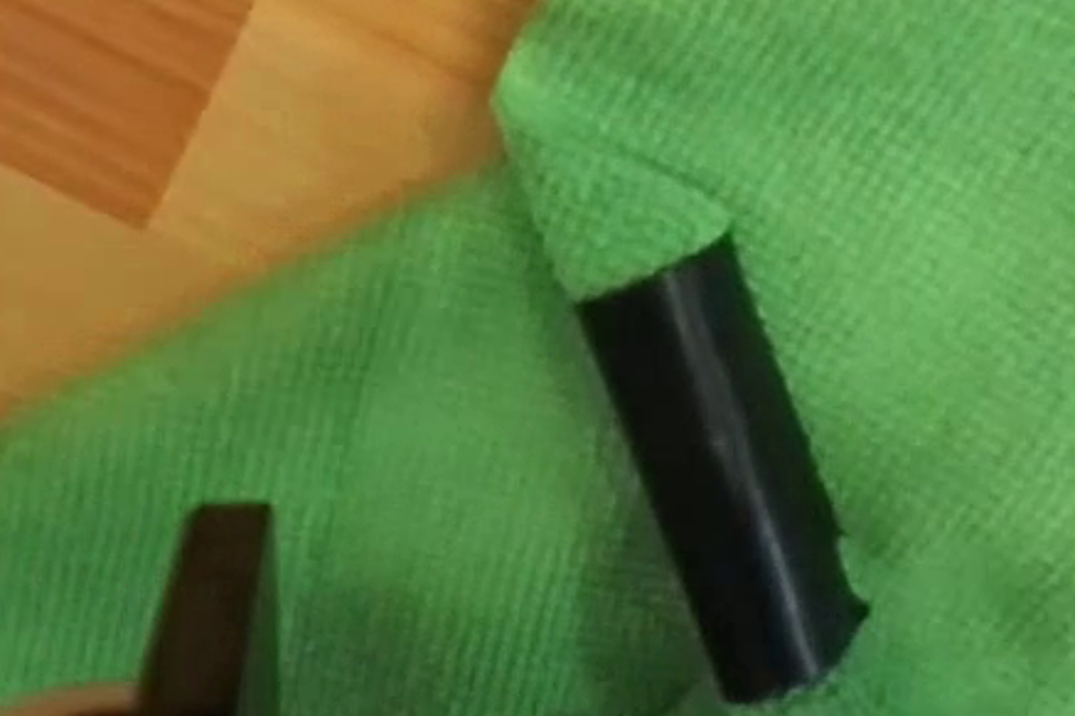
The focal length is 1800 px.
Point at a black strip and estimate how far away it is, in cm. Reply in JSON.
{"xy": [717, 466], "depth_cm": 20.2}
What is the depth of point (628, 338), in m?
0.201
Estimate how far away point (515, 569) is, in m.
0.221
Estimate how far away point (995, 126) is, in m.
0.199
